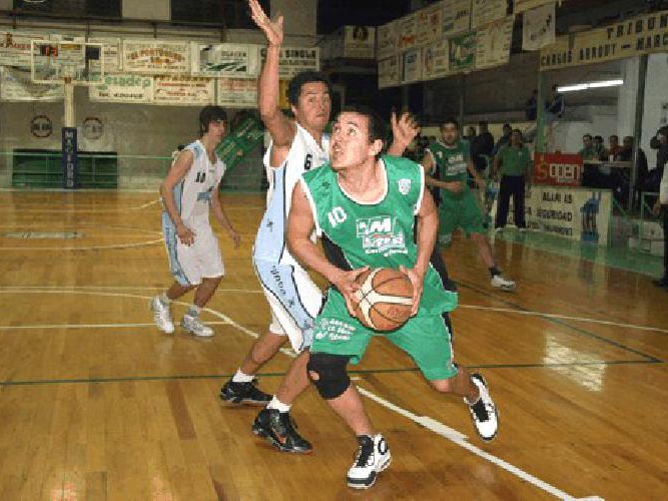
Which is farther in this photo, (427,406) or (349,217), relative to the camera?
(427,406)

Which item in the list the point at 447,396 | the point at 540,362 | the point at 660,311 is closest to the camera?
the point at 447,396

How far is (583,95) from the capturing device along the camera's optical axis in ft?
68.8

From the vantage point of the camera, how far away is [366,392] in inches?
205

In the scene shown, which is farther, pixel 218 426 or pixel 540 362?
pixel 540 362

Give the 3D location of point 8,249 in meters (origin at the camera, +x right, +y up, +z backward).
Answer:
(-4.39, 0.01, -11.83)

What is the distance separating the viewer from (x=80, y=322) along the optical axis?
7180 millimetres

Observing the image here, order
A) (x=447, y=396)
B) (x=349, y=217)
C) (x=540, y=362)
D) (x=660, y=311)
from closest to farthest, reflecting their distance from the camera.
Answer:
1. (x=349, y=217)
2. (x=447, y=396)
3. (x=540, y=362)
4. (x=660, y=311)

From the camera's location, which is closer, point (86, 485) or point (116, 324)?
point (86, 485)

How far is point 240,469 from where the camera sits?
3.85m

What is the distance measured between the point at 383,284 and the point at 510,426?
63.2 inches

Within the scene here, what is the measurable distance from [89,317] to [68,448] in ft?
11.4

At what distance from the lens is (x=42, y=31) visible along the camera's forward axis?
1081 inches

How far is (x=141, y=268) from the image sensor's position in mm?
10491

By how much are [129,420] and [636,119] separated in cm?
1077

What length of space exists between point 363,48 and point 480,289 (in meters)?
16.3

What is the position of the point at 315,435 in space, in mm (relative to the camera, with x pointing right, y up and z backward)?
(-90, -926, -4402)

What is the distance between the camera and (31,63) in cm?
2464

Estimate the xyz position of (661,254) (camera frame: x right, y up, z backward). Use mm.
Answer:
(4609, -49, -12402)

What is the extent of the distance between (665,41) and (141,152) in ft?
67.8

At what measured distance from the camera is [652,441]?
439cm

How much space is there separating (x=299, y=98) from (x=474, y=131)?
16.5 m

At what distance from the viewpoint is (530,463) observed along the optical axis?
4.00m
